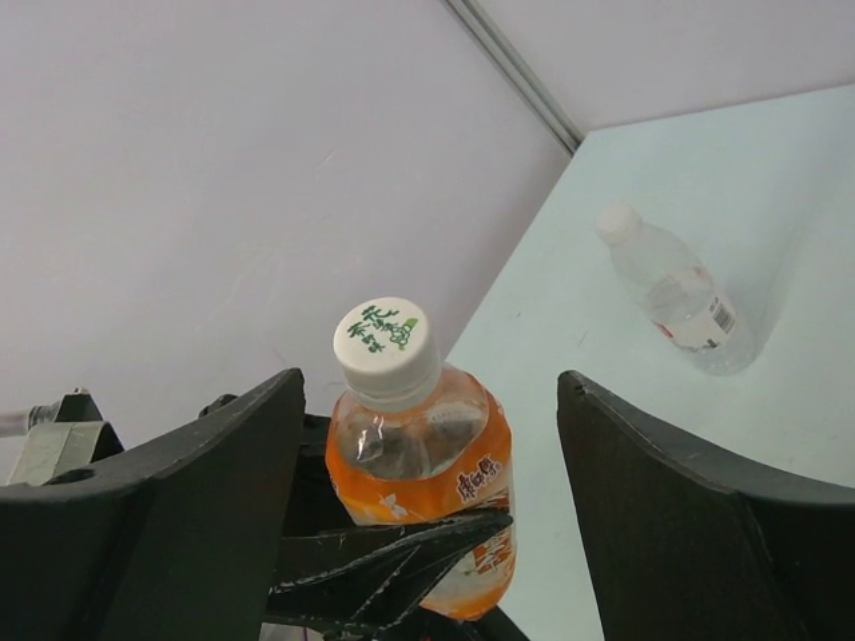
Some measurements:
[request] Determine whether the gripper is lined up with the white cap at (384,346) to a tolerance of 0.033 m. Write 1 for yes and 0 for no.
[reply] 1
[request] need to line the fingers up with the bottle at (665,279), which way, left or right?
[reply] right
[request] depth of the bottle at (665,279)
I need it in meters. Number only.
[reply] 0.428
